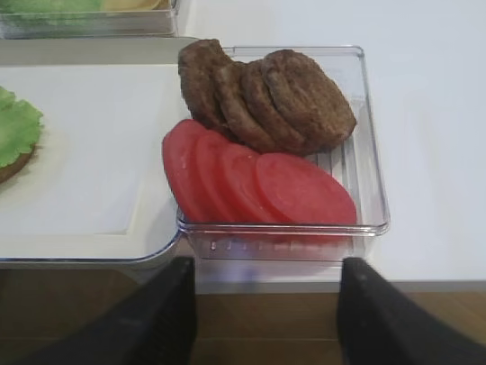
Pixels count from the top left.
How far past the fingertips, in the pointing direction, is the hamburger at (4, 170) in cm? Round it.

22 cm.

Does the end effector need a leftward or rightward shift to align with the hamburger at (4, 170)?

It's left for the hamburger at (4, 170).

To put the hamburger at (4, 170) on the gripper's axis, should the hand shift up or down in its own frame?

It's down in the gripper's frame.

